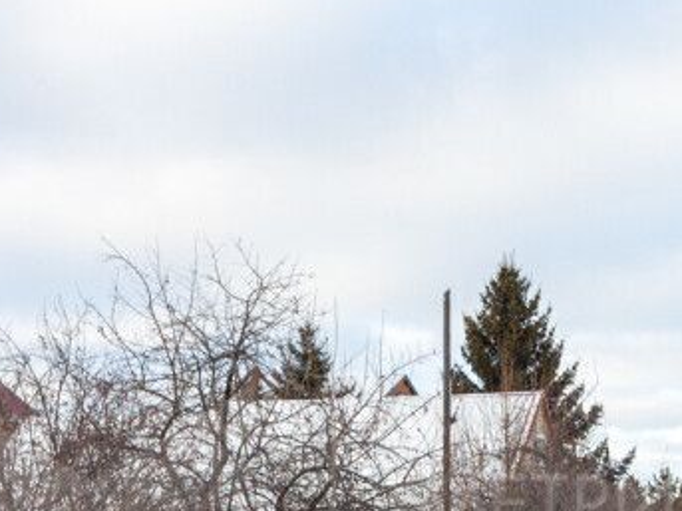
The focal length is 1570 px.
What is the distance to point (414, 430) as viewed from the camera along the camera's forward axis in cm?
1577

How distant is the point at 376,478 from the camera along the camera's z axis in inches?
565

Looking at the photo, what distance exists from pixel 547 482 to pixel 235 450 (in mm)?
3879

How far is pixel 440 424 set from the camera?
1873 cm

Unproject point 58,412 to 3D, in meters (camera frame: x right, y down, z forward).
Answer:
(-1.76, 1.00, 10.12)

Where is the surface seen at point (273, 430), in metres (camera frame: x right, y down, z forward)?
(-0.57, 1.52, 13.69)

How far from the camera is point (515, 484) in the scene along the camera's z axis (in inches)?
620

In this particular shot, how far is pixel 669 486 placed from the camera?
22.5 metres

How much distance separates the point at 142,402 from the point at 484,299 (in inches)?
1009

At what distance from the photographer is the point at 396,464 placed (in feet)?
47.9

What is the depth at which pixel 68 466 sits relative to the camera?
916 cm

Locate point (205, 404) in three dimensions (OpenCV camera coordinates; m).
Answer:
(-1.10, 1.24, 13.11)

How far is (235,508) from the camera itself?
13.5m

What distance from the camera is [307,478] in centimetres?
1396
